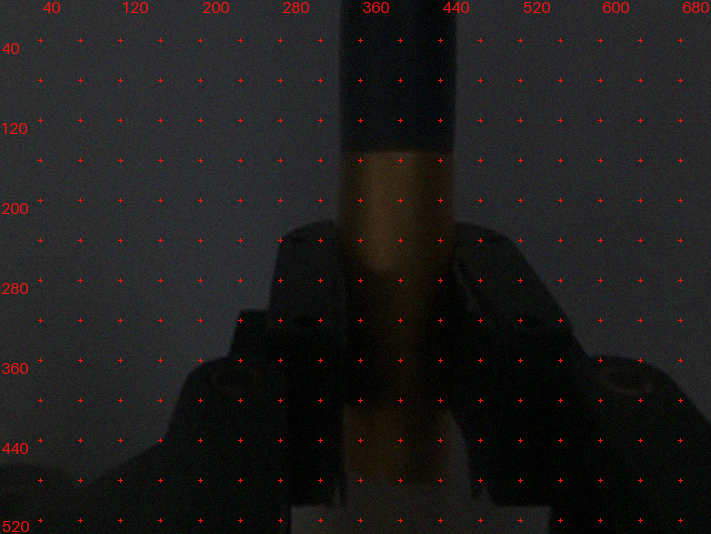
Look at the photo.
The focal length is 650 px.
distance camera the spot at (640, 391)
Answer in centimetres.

Looks like 6.7 cm.

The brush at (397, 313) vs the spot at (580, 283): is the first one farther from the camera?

no

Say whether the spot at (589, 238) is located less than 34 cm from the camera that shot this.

yes

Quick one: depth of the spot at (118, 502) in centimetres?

It's 6.1 cm away.

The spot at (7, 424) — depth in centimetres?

15.8 cm, roughly.

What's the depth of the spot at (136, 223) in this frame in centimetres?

The spot at (136, 223) sits about 16.6 cm away.

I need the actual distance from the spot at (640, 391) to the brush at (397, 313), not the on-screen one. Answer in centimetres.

2.8 cm

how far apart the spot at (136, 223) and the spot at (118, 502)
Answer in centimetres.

It's about 11.6 cm.

